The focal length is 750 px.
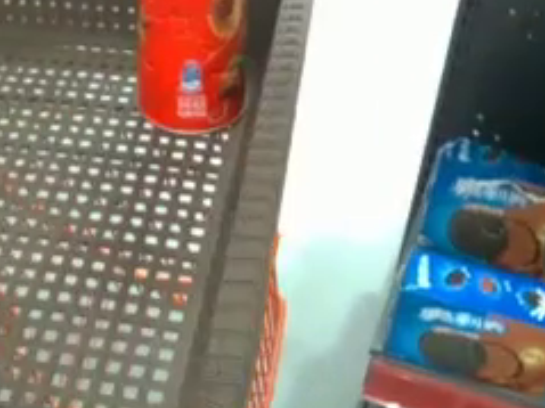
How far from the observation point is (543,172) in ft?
2.282

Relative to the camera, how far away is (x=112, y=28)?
494 millimetres

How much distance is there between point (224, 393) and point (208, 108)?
216 mm

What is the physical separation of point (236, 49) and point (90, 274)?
0.466ft

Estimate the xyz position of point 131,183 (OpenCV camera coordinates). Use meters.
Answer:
(-0.077, -0.011, 0.404)

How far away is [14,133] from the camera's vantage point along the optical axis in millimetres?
431

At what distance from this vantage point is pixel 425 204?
749mm

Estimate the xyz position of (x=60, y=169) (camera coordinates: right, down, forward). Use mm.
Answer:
(-118, -19, 410)

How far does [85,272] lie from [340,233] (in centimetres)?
116.0

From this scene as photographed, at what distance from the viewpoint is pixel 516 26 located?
0.681 metres

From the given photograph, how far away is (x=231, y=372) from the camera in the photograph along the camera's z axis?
0.800 feet

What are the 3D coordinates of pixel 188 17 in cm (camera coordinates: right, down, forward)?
(-4.3, -9.3, 38.0)

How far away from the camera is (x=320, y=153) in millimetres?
1634

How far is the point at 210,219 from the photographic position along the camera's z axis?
387mm

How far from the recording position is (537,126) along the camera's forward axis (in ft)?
2.373

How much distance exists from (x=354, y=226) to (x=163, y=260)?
1160 mm

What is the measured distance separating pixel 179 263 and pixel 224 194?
0.052 metres
